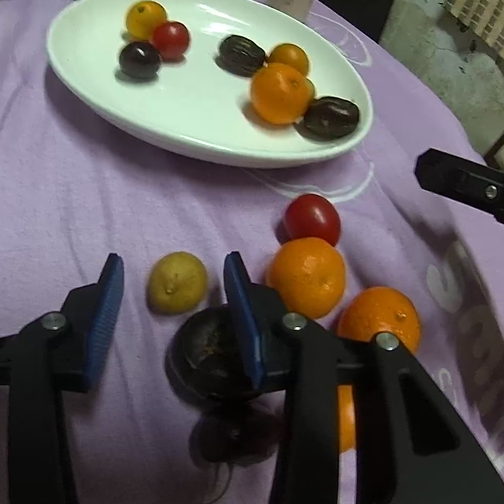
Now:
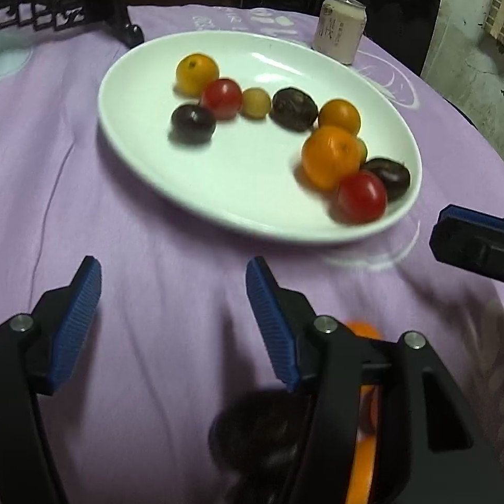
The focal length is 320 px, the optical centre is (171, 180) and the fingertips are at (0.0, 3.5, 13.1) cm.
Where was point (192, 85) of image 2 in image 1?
[141, 28]
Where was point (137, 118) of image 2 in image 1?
[85, 58]
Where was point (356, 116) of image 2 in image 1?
[304, 59]
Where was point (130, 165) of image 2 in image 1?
[79, 94]
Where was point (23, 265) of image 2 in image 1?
out of view
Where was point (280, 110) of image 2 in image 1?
[228, 54]
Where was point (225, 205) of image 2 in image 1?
[172, 128]
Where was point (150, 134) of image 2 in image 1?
[98, 72]
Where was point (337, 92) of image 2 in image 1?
[286, 39]
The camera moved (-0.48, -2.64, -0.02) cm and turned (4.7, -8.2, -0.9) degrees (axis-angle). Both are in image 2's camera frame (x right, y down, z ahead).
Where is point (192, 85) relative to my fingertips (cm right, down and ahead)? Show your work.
Same point in image 1: (141, 28)
Lens distortion: too large to triangulate
Estimated depth ≈ 24.9 cm
Right of the camera ≈ 1.7 cm
Down from the camera ≈ -7.6 cm
Offset = (right, down, depth) - fingertips = (1.7, -7.6, 24.9) - (0.0, 3.5, 13.1) = (1.7, -11.1, 11.8) cm
Between the fingers? no
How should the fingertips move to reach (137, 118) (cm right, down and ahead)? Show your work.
Same point in image 1: (85, 58)
Lens distortion: too large to triangulate
Estimated depth ≈ 23.1 cm
Right of the camera = (x - centre x) × depth / focal length = (137 - 171) × 23.1 / 320 = -2.5 cm
Down from the camera = (y - centre y) × depth / focal length = (118 - 180) × 23.1 / 320 = -4.5 cm
Offset = (right, down, depth) - fingertips = (-2.5, -4.5, 23.1) - (0.0, 3.5, 13.1) = (-2.5, -8.0, 10.0) cm
Between the fingers? no
